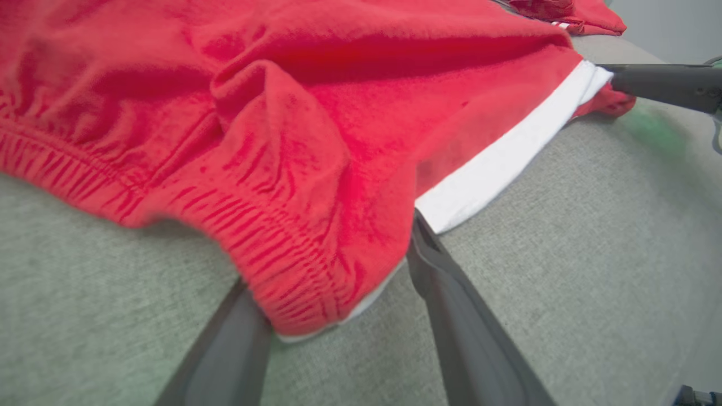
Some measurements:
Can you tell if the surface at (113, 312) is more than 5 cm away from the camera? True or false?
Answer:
true
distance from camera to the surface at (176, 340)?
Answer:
8.6 cm
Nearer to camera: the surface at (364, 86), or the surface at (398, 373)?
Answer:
the surface at (398, 373)
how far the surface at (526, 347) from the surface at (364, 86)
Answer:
13.5 cm
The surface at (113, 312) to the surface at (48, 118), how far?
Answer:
7.0 cm
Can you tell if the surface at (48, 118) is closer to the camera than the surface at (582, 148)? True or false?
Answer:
true
